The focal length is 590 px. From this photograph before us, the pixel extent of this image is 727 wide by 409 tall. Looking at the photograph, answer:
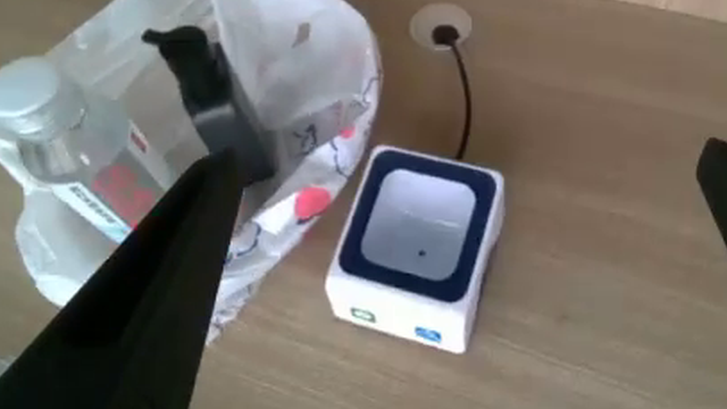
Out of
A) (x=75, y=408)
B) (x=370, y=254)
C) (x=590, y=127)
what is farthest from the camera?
(x=590, y=127)

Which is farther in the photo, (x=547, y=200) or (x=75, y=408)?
(x=547, y=200)

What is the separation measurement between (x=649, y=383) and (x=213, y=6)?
0.45 m

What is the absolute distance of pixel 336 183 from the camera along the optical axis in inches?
15.81

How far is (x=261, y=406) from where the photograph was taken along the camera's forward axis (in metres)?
0.40

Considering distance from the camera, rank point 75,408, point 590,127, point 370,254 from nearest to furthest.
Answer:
1. point 75,408
2. point 370,254
3. point 590,127

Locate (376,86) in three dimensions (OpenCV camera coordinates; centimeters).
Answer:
(1.0, -8.4, 41.3)

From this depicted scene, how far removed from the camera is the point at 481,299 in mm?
408

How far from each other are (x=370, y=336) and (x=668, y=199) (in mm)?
247

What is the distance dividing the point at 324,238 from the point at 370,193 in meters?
0.08

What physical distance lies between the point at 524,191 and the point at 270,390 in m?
0.23

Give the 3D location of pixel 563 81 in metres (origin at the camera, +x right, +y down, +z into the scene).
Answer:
(0.174, -0.107, 0.488)

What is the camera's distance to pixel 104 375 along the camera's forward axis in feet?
0.24

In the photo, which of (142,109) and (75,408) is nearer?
(75,408)

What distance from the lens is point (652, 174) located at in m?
0.43

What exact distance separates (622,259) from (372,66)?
22.8 centimetres

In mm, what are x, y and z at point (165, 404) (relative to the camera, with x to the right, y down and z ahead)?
(-28, 28, 86)

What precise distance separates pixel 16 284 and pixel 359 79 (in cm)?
30.4

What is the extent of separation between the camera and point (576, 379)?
1.228 feet

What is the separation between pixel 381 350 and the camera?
403 millimetres

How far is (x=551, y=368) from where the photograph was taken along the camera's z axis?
0.38m

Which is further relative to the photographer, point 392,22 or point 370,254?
point 392,22

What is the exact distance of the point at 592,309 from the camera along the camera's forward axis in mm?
393
